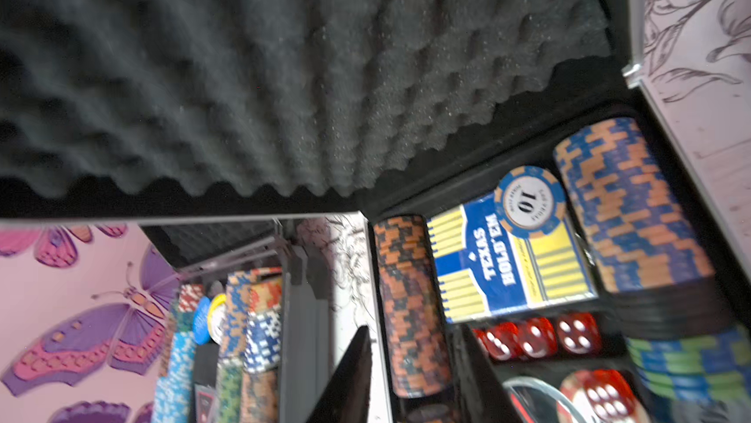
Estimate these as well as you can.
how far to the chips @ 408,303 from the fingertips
4.3 inches
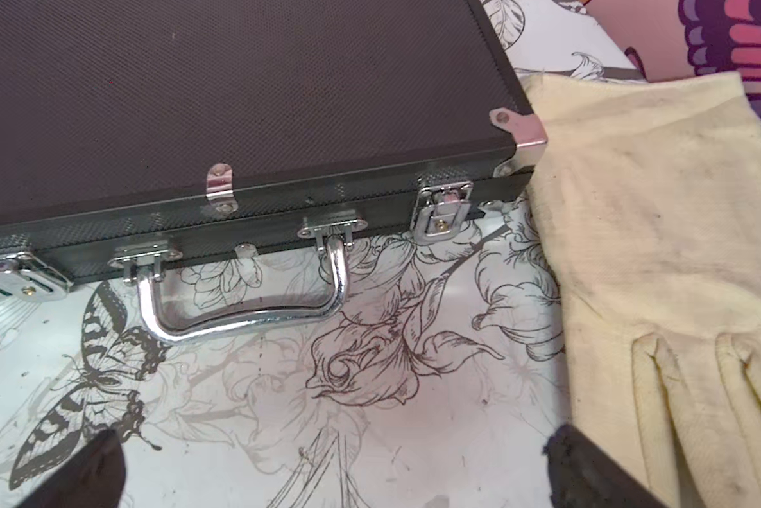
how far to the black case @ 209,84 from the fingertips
7.1 inches
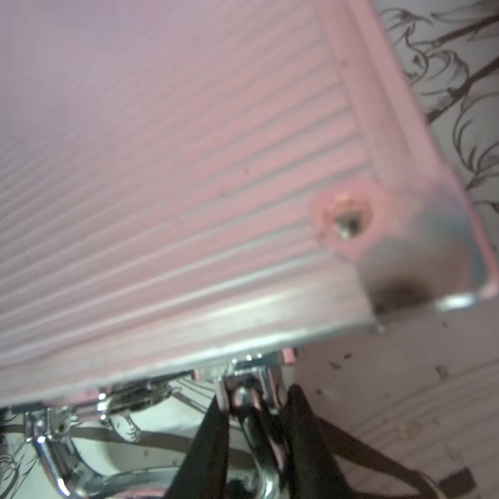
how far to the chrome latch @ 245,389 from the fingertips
0.6 inches
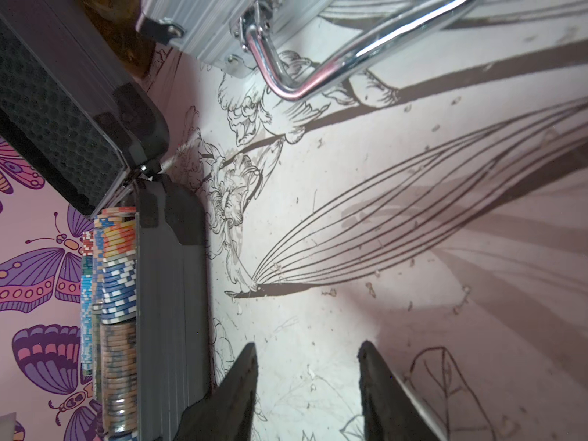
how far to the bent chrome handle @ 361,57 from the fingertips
4.4 inches
